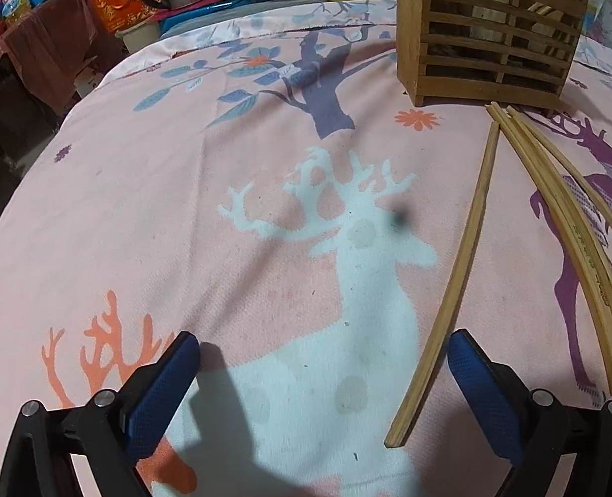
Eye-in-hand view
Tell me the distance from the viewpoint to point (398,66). 218 millimeters from the camera.
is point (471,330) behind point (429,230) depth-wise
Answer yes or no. No
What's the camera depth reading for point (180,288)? 133 millimeters, roughly.
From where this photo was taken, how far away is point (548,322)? The depth is 104 millimeters.
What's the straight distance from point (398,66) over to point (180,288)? They're about 236 millimeters apart.
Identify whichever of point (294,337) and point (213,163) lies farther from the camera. Point (213,163), I'd say.
